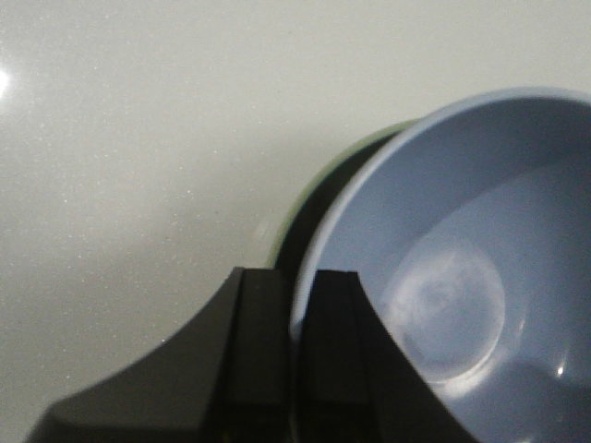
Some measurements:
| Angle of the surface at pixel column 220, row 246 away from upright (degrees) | 90 |
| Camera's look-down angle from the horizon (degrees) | 81 |
